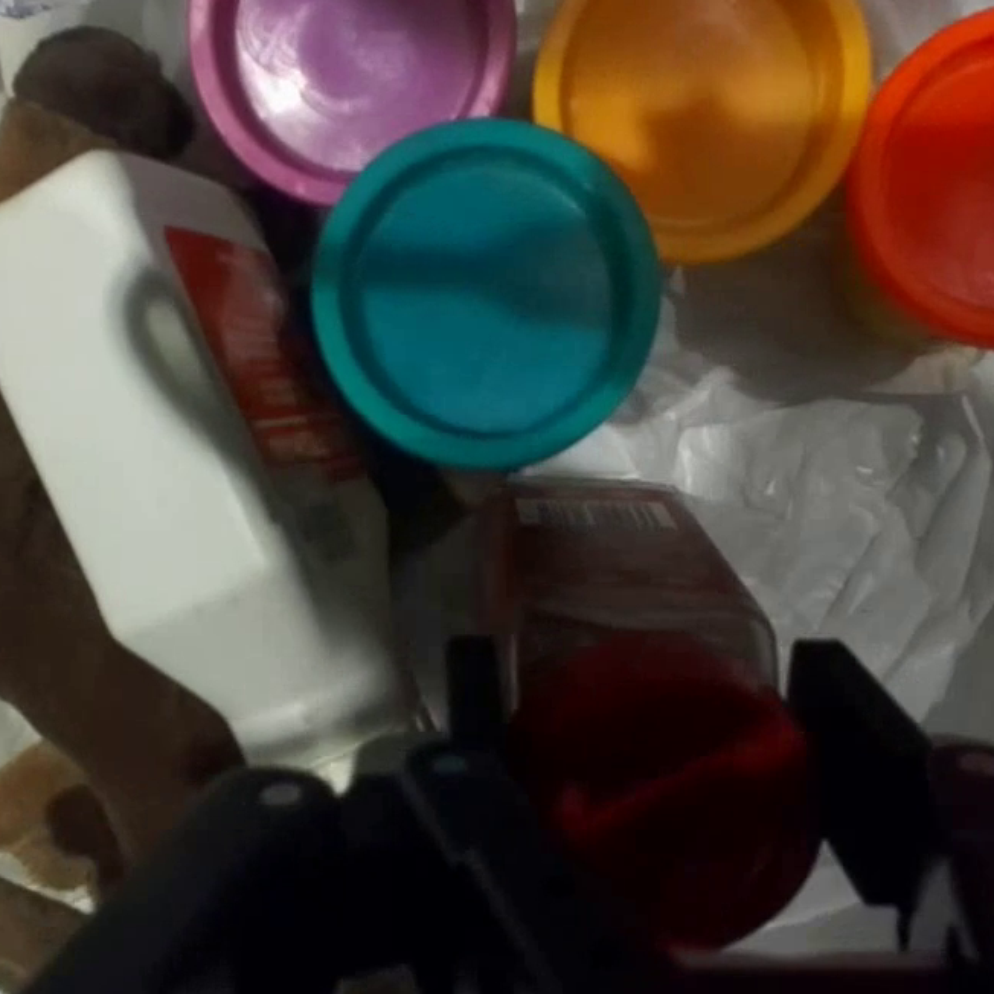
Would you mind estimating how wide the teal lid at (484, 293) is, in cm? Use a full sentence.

The span of the teal lid at (484, 293) from edge to edge is 4.9 cm.

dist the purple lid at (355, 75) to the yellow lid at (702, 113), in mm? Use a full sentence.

The distance from the purple lid at (355, 75) to the yellow lid at (702, 113) is 54 mm.

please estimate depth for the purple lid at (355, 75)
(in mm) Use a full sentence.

The estimated depth of the purple lid at (355, 75) from the camera is 176 mm.

